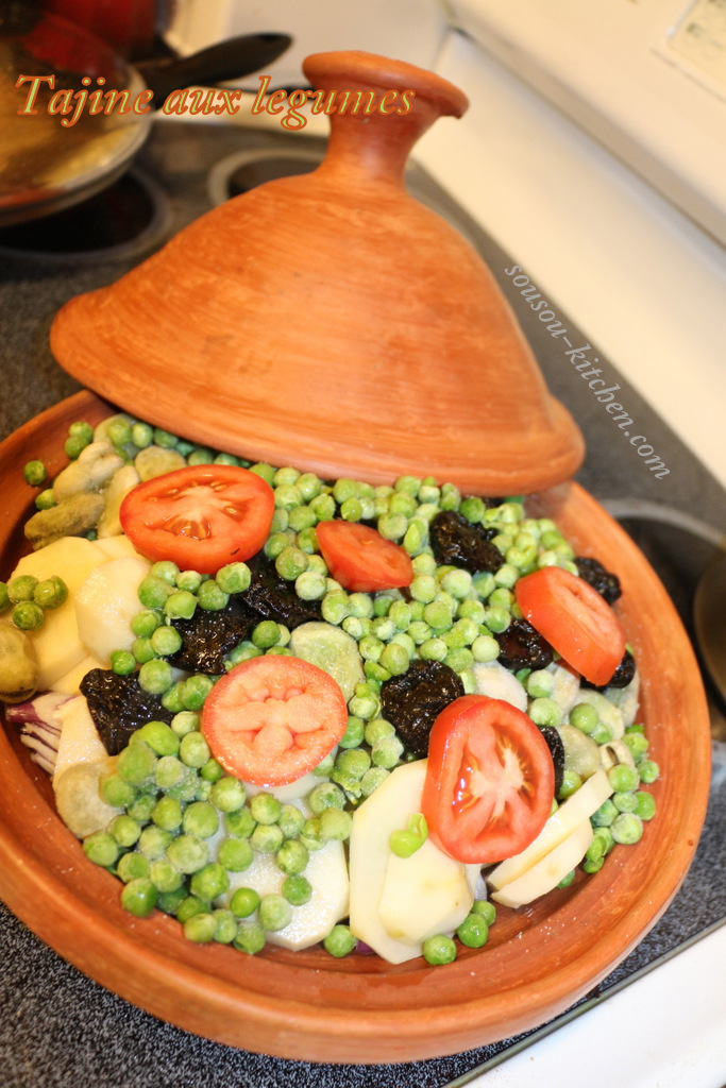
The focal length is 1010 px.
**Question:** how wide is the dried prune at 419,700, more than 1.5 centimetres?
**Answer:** yes

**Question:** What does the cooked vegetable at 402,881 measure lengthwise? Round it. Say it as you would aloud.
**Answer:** seven centimetres

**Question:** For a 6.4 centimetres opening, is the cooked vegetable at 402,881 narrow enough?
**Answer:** yes

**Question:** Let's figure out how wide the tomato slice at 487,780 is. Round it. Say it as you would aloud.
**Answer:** five centimetres

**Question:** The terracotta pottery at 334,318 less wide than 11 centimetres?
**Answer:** no

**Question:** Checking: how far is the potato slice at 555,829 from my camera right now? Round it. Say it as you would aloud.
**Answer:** forty-two centimetres

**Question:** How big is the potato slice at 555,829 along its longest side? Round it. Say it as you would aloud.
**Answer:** seven centimetres

